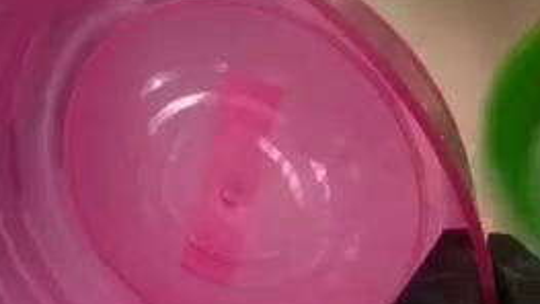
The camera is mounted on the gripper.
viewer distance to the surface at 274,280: 14.5 cm
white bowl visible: 0
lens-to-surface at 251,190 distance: 14.4 cm
